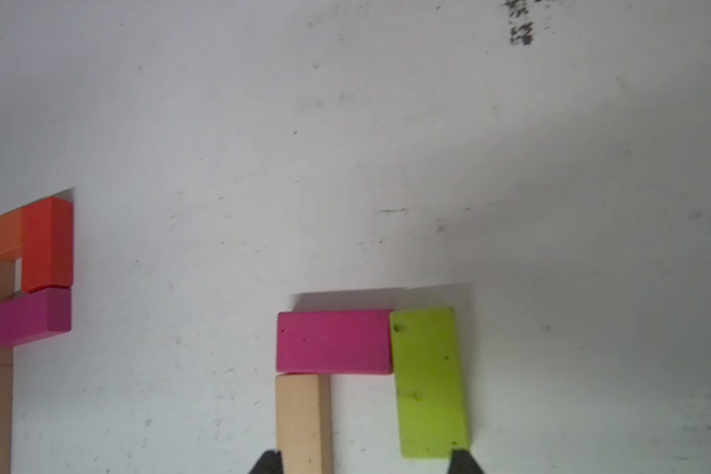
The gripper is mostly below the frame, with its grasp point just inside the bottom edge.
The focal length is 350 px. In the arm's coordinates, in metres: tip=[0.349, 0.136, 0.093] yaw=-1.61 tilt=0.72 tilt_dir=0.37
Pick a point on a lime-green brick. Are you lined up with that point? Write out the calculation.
Lime-green brick: at (432, 383)
Spot straight below the gripper: (416, 419)
Offset right in the picture ≈ 0.007 m
Offset up in the picture ≈ 0.014 m
Picture right, in the arm's axes = (cos(yaw), sin(yaw)) = (cos(-1.61), sin(-1.61)) = (-0.039, -0.999)
Picture up, in the arm's axes = (-sin(yaw), cos(yaw)) = (0.999, -0.039)
Move = offset right * picture right + offset up * picture up = 0.007 * (-0.039, -0.999) + 0.014 * (0.999, -0.039) = (0.014, -0.008) m
Goal = tip + move = (0.349, 0.136) + (0.014, -0.008) = (0.363, 0.128) m
Length of the move = sqrt(0.014^2 + (-0.008)^2) = 0.016 m
Lined up (within 0.02 m)? 0.016 < 0.02, so yes
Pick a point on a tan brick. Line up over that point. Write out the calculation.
Tan brick: at (306, 464)
Spot straight below the gripper: (416, 419)
Offset right in the picture ≈ -0.053 m
Offset up in the picture ≈ -0.023 m
Picture right, in the arm's axes = (cos(yaw), sin(yaw)) = (cos(-1.61), sin(-1.61)) = (-0.039, -0.999)
Picture up, in the arm's axes = (-sin(yaw), cos(yaw)) = (0.999, -0.039)
Move = offset right * picture right + offset up * picture up = -0.053 * (-0.039, -0.999) + (-0.023) * (0.999, -0.039) = (-0.021, 0.054) m
Goal = tip + move = (0.349, 0.136) + (-0.021, 0.054) = (0.328, 0.190) m
Length of the move = sqrt((-0.021)^2 + 0.054^2) = 0.058 m
Lined up before moving (within 0.02 m)? 0.058 >= 0.02, so no
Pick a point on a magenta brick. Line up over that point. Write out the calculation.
Magenta brick: at (332, 341)
Spot straight below the gripper: (416, 419)
Offset right in the picture ≈ -0.040 m
Offset up in the picture ≈ 0.031 m
Picture right, in the arm's axes = (cos(yaw), sin(yaw)) = (cos(-1.61), sin(-1.61)) = (-0.039, -0.999)
Picture up, in the arm's axes = (-sin(yaw), cos(yaw)) = (0.999, -0.039)
Move = offset right * picture right + offset up * picture up = -0.040 * (-0.039, -0.999) + 0.031 * (0.999, -0.039) = (0.033, 0.039) m
Goal = tip + move = (0.349, 0.136) + (0.033, 0.039) = (0.382, 0.175) m
Length of the move = sqrt(0.033^2 + 0.039^2) = 0.051 m
Lined up before moving (within 0.02 m)? 0.051 >= 0.02, so no
